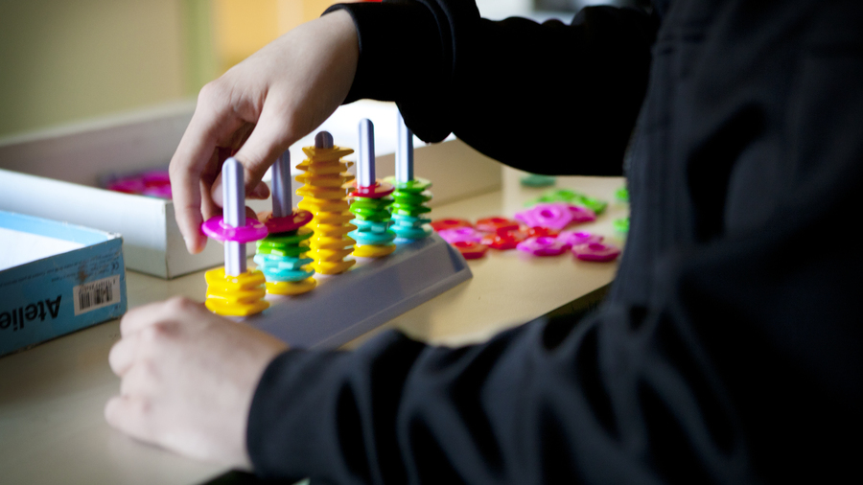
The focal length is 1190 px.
estimated depth of the pink flower-shaped bead @ x=542, y=246	911 mm
physical length of the pink plastic ring @ x=234, y=232	38 mm
true distance the pink flower-shaped bead @ x=542, y=246 to the pink plastic ring @ x=234, y=232	304 mm
longest extent of the pink flower-shaped bead @ x=542, y=246	38 mm
